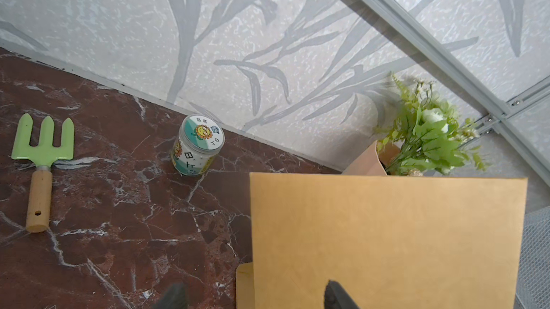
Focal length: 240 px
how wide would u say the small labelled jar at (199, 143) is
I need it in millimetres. ~77 millimetres
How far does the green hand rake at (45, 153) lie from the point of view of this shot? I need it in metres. ~0.360 metres
